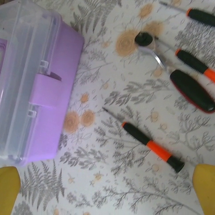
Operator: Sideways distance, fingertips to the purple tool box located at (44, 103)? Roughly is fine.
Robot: left 10 cm
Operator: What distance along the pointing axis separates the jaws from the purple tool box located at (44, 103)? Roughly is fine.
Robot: 19 cm
